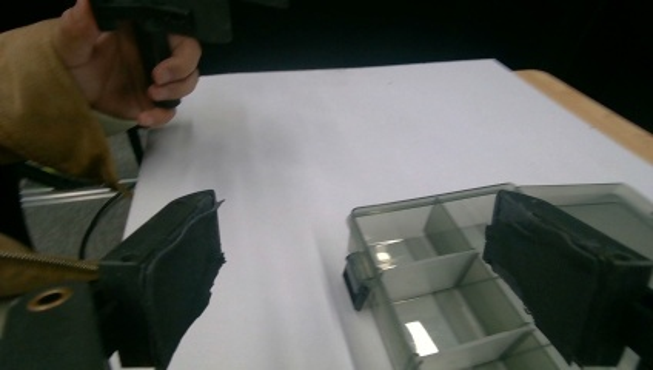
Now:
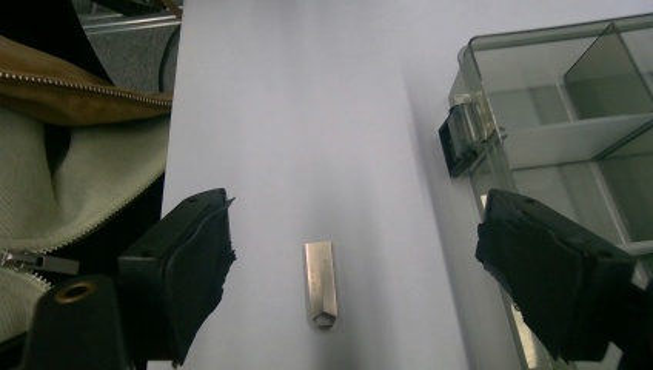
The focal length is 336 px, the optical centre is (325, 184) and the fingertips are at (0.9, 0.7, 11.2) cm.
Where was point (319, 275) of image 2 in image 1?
out of view
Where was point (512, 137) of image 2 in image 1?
[388, 274]
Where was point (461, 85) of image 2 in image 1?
[351, 240]
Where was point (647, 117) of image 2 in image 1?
[472, 252]
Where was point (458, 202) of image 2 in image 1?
[363, 332]
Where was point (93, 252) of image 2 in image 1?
out of view
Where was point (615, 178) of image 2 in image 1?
[472, 300]
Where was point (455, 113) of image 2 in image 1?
[350, 260]
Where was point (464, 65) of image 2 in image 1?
[351, 226]
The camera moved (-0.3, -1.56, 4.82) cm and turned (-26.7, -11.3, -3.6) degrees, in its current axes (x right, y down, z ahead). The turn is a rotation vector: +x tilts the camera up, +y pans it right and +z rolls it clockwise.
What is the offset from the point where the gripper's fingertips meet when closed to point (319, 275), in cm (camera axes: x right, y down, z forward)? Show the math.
Same point in image 1: out of view, so can't triangulate
Estimated depth ~ 15.5 cm
Right of the camera = (x - centre x) * depth / focal length = (319 - 325) * 15.5 / 336 = -0.3 cm
Down from the camera = (y - centre y) * depth / focal length = (275 - 184) * 15.5 / 336 = 4.2 cm
From the fingertips = (right, down, depth) - fingertips = (-0.3, 4.2, 15.5) - (0.9, 0.7, 11.2) = (-1.2, 3.5, 4.3) cm
Between the fingers? no
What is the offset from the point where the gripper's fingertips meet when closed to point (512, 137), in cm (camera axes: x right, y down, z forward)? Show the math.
Same point in image 1: (388, 274)
Lens distortion: small
Without the rotation = (388, 274) rotated by (26.7, 11.3, 3.6) degrees = (458, 121)
Parallax in x = 458 - 512 = -54 px
Pixels from centre = 458 - 325 = 133 px
Depth = (focal length * move right - pixels from centre * move ahead) / parallax = (336 * (-0.3) - 133 * 4.82) / (-54) = (-100.8 - 641.06) / (-54) = -741.86 / (-54) = 13.7 cm
Right of the camera = (x - centre x) * depth / focal length = (512 - 325) * 13.7 / 336 = 7.6 cm
Down from the camera = (y - centre y) * depth / focal length = (137 - 184) * 13.7 / 336 = -1.9 cm
From the fingertips = (right, down, depth) - fingertips = (7.6, -1.9, 13.7) - (0.9, 0.7, 11.2) = (6.7, -2.6, 2.5) cm
Between the fingers? no
